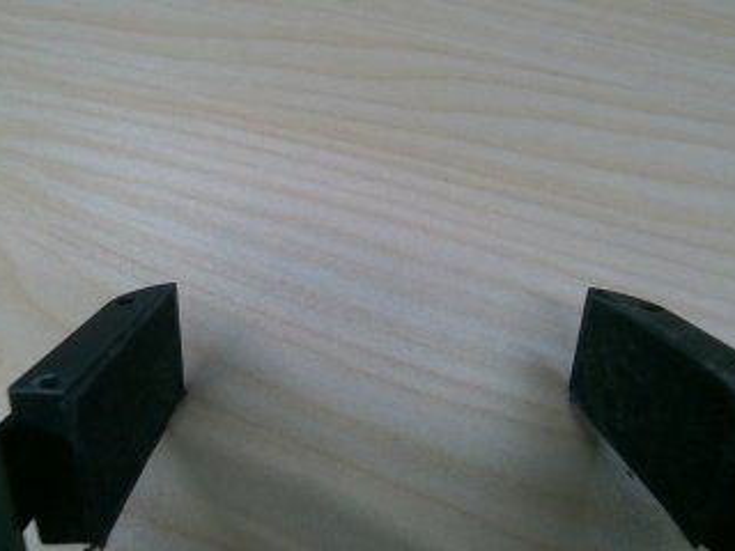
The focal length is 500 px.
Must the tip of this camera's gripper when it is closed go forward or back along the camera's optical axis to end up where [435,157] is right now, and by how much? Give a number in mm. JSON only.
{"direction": "forward", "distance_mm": 20}

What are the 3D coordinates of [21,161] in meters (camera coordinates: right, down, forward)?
(-0.091, -0.030, 0.124)

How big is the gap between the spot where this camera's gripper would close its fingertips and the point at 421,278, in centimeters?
1.4

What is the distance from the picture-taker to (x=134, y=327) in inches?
2.74

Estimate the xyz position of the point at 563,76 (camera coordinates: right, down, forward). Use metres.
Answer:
(0.057, -0.058, 0.151)

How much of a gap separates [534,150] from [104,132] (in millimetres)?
116

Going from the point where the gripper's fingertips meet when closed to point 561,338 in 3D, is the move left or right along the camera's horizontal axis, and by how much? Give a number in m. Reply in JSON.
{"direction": "right", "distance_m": 0.041}

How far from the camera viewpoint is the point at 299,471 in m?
0.092

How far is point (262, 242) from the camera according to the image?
0.116m

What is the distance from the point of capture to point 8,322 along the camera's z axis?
102mm

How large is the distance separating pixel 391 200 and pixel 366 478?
2.56 inches

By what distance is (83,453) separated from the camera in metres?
0.058

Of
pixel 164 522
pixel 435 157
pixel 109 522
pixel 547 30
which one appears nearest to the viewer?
pixel 109 522

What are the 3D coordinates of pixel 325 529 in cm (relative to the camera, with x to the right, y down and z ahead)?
(-0.8, 4.5, 8.8)

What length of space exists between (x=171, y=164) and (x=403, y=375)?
0.080m

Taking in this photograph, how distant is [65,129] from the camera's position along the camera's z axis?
0.130m

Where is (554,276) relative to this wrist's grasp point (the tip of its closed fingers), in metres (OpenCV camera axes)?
(0.042, -0.006, 0.004)

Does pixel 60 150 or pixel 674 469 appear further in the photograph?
pixel 60 150

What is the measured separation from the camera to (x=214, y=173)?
126 millimetres

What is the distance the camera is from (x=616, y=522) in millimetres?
93

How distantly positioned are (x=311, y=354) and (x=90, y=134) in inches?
3.46

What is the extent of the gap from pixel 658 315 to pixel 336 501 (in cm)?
6.1

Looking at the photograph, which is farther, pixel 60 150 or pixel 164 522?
pixel 60 150

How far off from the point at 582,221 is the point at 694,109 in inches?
2.21

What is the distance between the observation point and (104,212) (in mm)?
118

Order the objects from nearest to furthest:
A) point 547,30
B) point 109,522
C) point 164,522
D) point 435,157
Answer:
point 109,522 → point 164,522 → point 435,157 → point 547,30

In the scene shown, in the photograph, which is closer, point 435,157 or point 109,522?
point 109,522
